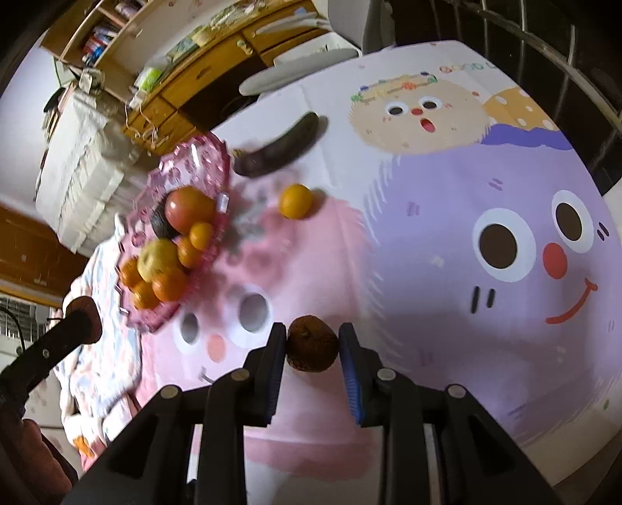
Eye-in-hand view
> Which has the larger depth value, the spot @ [278, 150] or the spot at [221, 86]?
The spot at [221, 86]
> Estimate depth: the spot at [296, 397]. (Unit: centimeters)
20.2 cm
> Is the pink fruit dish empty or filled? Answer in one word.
Filled
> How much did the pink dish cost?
Can't tell from the photo
> Let me know the depth of the spot at [247, 137]. (Unit: centimeters)
32.9 cm
> Compared with the spot at [233, 94], is the loose orange @ [296, 201] farther from the camera? Answer yes or no.
No
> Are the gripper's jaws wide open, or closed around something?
The gripper is closed around a round, wrinkled brown object.
